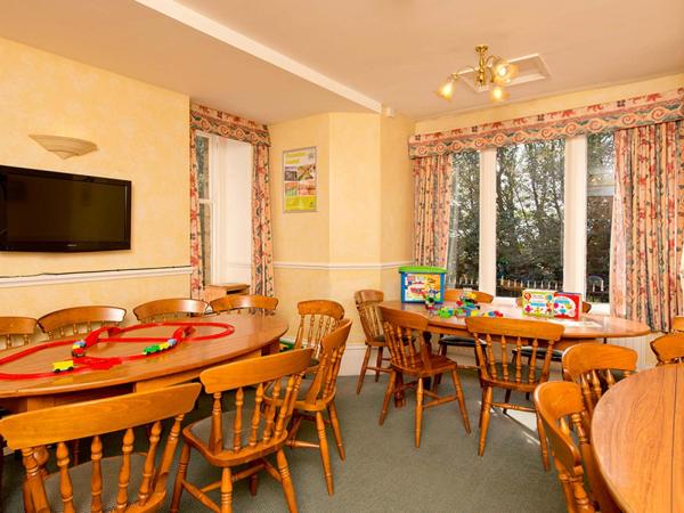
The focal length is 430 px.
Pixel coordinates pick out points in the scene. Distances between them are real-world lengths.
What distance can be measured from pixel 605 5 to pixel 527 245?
2.38 meters

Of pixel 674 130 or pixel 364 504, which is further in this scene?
pixel 674 130

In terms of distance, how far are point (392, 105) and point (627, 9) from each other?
7.19 feet

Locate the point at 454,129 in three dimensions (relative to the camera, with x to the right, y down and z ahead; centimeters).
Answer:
(122, -138, 470)

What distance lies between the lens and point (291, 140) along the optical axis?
473cm

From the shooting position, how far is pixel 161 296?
3764mm

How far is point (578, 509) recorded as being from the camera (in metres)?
1.05

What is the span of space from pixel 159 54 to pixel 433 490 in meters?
3.30

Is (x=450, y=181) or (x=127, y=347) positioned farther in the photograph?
(x=450, y=181)

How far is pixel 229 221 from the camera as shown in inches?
198

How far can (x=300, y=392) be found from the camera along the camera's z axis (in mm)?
2502

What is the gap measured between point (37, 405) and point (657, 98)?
469cm

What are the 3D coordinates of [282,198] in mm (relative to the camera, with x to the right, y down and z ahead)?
(-666, -641, 4809)

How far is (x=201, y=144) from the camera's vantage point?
15.6 feet

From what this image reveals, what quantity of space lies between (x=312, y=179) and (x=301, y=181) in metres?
0.15

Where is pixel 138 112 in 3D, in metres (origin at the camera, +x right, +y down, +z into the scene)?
(-1.68, -1.19, 3.57)

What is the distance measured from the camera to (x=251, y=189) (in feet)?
15.7

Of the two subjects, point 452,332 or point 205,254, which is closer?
point 452,332

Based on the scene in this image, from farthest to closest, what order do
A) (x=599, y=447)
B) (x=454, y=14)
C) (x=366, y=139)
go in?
(x=366, y=139)
(x=454, y=14)
(x=599, y=447)

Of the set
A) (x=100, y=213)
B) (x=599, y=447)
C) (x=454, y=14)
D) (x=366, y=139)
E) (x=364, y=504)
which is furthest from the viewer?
(x=366, y=139)

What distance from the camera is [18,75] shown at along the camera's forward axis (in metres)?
2.90

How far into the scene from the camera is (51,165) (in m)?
3.07

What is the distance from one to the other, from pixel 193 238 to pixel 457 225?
2.86 meters
